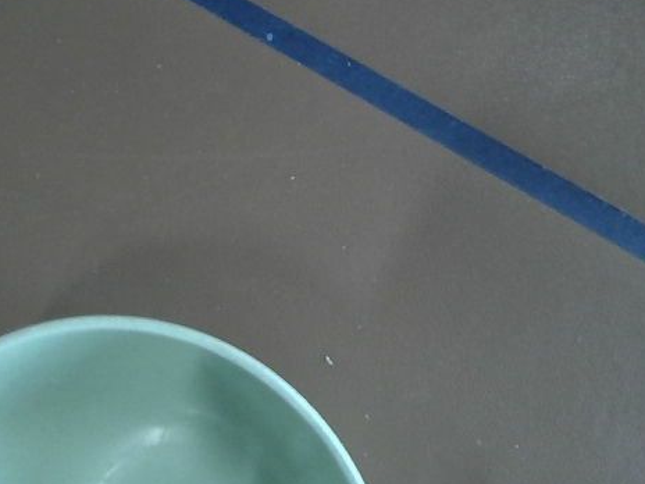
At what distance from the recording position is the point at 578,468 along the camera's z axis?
18.8 cm

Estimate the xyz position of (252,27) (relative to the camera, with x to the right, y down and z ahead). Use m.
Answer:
(-0.023, -0.071, 0.215)

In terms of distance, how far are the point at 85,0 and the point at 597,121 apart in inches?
6.80

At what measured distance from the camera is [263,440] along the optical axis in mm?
193

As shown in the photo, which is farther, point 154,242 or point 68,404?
point 154,242

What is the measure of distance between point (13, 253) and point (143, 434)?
0.244 feet

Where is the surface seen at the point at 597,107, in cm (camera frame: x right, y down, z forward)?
(8.6, -4.2, 20.1)

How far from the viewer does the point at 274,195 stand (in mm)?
207

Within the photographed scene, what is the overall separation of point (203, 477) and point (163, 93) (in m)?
0.123

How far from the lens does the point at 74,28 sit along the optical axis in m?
0.221

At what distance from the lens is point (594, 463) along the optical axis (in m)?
0.188

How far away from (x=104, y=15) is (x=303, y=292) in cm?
11.5

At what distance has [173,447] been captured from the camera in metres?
0.195

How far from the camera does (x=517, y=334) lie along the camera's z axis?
194mm

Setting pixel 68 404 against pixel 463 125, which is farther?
pixel 463 125

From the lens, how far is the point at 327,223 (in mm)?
204

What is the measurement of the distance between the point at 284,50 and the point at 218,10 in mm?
26

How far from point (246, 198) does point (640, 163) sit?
12.3cm

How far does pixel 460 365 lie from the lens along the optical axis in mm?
195

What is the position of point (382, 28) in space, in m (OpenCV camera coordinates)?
(0.020, -0.069, 0.211)

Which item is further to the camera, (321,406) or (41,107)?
(41,107)
